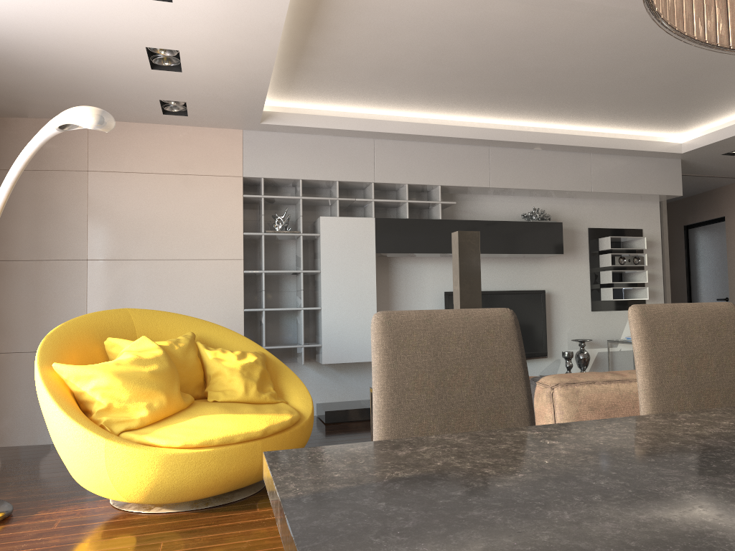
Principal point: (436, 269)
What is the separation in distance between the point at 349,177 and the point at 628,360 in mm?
3640

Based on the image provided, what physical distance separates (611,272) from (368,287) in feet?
8.77

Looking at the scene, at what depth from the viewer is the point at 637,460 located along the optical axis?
0.84 meters

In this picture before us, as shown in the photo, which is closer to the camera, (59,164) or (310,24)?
(310,24)

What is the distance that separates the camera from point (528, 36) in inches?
160

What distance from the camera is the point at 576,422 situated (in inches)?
44.1

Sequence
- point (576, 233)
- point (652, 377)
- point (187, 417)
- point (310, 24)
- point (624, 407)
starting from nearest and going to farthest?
point (652, 377) < point (624, 407) < point (187, 417) < point (310, 24) < point (576, 233)

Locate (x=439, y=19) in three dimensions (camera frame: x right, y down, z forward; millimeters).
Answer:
(18, -1499, 3780)

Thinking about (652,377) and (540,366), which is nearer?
(652,377)

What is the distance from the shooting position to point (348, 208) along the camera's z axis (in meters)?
5.96

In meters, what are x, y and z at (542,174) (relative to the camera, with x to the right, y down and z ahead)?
(1.05, -0.94, 6.27)

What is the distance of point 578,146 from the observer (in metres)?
6.17

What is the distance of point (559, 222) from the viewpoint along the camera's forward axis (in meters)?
6.30

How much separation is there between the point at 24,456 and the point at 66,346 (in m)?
1.71

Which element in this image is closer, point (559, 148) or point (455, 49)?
point (455, 49)

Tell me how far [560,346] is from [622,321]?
0.82m

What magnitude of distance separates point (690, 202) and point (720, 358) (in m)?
8.30

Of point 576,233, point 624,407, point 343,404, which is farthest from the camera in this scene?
point 576,233

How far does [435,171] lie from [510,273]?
4.51 ft

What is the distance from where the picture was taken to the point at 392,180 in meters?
5.75

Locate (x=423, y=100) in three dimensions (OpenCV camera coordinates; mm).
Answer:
(-108, -1409, 5279)

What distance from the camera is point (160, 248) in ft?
16.6

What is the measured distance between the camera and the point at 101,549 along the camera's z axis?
261cm
